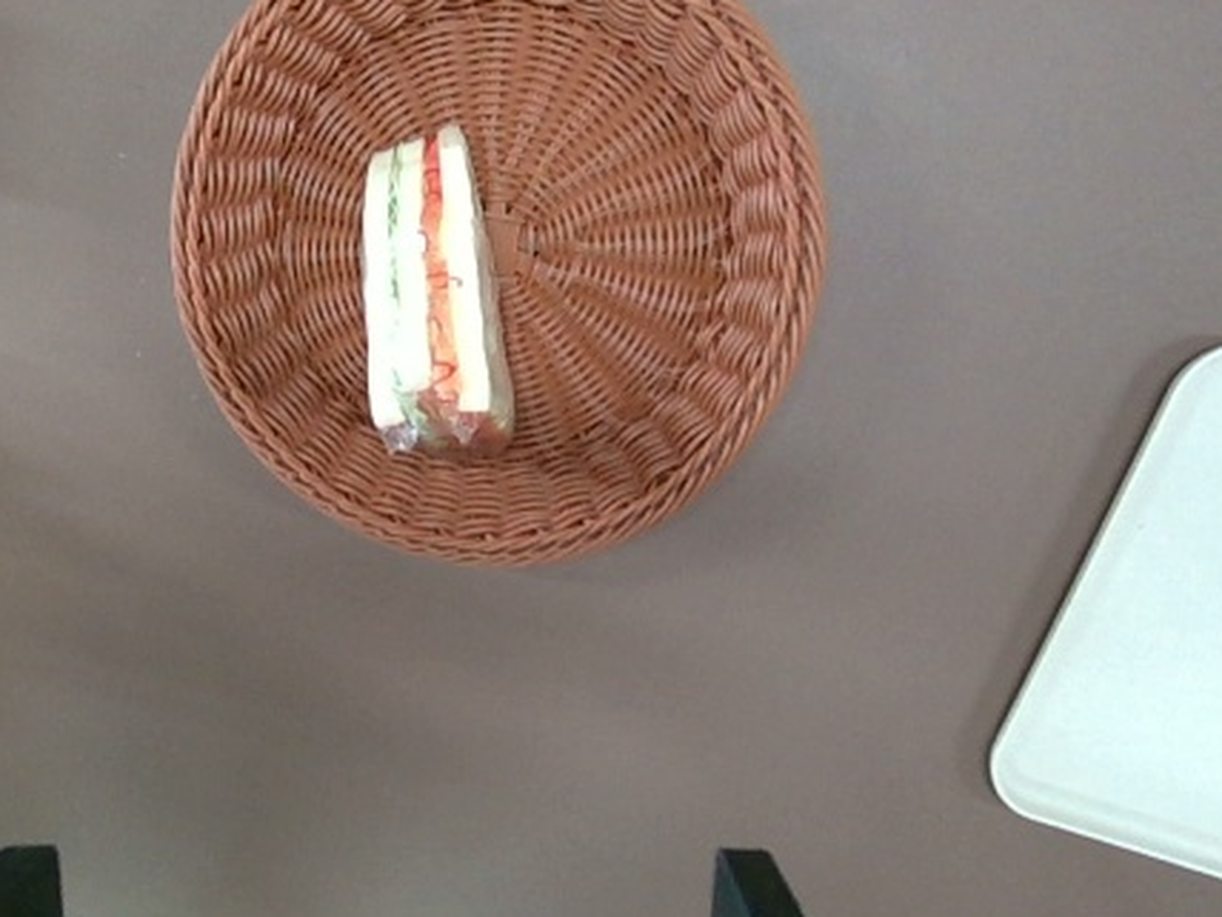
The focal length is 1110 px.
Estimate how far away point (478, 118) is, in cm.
52.4
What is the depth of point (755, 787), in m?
0.616
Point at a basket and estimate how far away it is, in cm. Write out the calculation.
Location: (620, 95)
Endpoints: (175, 228), (823, 228)
Apparent span = 823 - 175 = 648 px
True span ≈ 29.0 cm
Depth = focal length · true span / apparent span = 1110 · 29.0 / 648 = 49.7 cm
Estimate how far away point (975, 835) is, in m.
0.608
